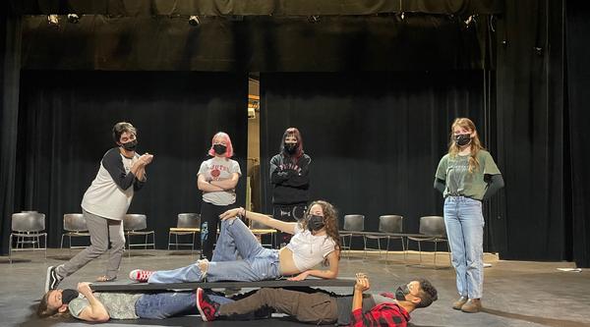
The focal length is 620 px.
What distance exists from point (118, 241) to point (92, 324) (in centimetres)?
104

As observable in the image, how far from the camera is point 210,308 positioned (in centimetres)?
411

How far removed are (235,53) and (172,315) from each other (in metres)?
7.43

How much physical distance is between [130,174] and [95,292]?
1024mm

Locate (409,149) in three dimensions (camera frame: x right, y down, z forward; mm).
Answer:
(2106, -253, 11414)

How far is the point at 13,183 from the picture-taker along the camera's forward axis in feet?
32.0

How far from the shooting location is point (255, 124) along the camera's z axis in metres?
13.4

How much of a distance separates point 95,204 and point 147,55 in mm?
6602

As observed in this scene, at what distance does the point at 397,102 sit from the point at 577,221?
13.9 ft

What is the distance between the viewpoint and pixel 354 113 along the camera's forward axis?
1151cm

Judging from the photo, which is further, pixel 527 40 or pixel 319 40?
pixel 319 40

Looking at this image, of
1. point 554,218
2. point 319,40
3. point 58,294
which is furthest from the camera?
point 319,40

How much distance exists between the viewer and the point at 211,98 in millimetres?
11625

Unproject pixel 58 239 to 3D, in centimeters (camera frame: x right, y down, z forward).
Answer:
(-431, 138, 1132)

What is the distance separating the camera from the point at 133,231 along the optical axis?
1039 centimetres

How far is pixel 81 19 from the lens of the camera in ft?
36.3

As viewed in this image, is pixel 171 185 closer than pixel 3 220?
No

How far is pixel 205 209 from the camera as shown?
17.5 ft

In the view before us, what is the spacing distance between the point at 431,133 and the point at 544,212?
2844mm

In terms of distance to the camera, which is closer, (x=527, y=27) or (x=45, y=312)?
(x=45, y=312)

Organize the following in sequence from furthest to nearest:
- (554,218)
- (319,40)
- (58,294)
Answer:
1. (319,40)
2. (554,218)
3. (58,294)

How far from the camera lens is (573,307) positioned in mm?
4922

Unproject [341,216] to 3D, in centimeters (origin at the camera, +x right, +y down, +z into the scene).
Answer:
(85, 97, 1134)
